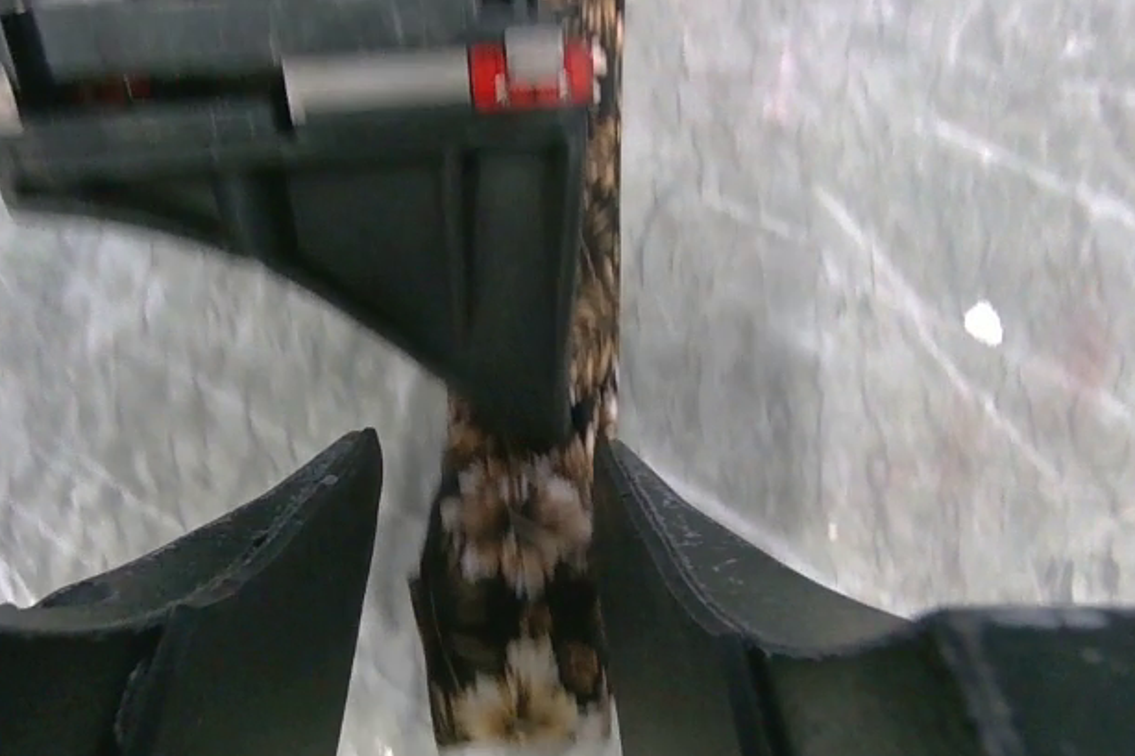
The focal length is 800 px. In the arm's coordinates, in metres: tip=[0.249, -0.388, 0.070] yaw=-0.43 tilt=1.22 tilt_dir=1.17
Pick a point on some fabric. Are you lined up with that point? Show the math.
Fabric: at (505, 585)
Going straight down, the gripper lands at: (498, 479)
Offset right in the image ≈ 0.003 m
Offset up in the image ≈ -0.023 m
Image right, in the arm's axes = (cos(yaw), sin(yaw)) = (cos(-0.43), sin(-0.43)) = (0.909, -0.417)
Image up, in the arm's axes = (-sin(yaw), cos(yaw)) = (0.417, 0.909)
Move = offset right × image right + offset up × image up = 0.003 × (0.909, -0.417) + (-0.023) × (0.417, 0.909) = (-0.007, -0.022) m
Goal = tip + move = (0.249, -0.388) + (-0.007, -0.022) = (0.242, -0.410) m
Distance to move = √((-0.007)² + (-0.022)²) = 0.023 m
Lined up (within 0.02 m)? 0.023 ≥ 0.02, so no
